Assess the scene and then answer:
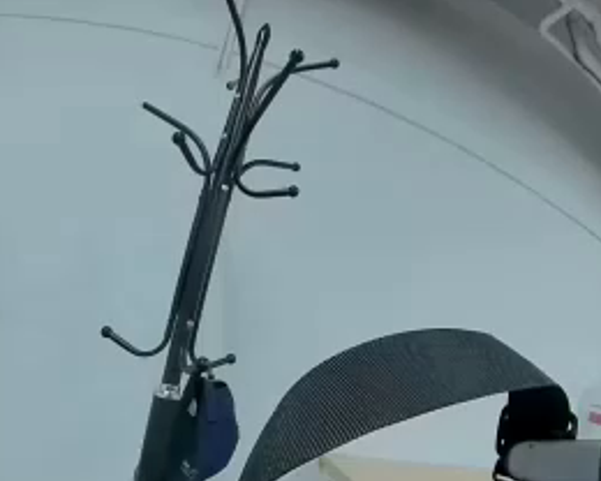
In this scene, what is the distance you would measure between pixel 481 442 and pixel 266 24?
6.149 ft

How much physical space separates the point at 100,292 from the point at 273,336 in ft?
2.051

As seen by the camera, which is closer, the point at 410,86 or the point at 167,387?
the point at 167,387

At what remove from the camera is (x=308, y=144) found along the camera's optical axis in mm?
1418

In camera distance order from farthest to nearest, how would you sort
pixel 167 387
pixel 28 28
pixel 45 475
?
1. pixel 28 28
2. pixel 45 475
3. pixel 167 387

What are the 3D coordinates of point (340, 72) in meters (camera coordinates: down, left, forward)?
(-0.745, -0.188, 1.556)

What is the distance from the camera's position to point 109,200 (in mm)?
1113

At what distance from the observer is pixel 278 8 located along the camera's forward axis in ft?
5.037

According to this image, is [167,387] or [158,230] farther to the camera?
[158,230]

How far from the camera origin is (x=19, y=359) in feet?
2.936

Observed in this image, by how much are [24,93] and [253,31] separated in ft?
3.156

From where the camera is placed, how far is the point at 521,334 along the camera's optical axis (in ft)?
5.365

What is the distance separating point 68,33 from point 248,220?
3.597 ft

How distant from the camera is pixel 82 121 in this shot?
114.4 centimetres

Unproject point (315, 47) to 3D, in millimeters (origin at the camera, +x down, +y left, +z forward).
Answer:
(-865, -83, 1545)

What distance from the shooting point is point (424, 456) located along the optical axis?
134.6 centimetres

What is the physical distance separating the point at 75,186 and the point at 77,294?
1.271 feet

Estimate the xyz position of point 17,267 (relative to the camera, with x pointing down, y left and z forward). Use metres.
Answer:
(0.047, 0.955, 0.962)

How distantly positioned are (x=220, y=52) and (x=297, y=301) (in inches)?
40.76

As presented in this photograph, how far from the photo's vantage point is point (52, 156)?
108.3 cm

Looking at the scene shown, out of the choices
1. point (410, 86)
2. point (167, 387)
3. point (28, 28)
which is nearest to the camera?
point (167, 387)

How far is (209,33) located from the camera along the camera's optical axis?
1374 millimetres

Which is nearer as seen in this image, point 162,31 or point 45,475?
point 45,475
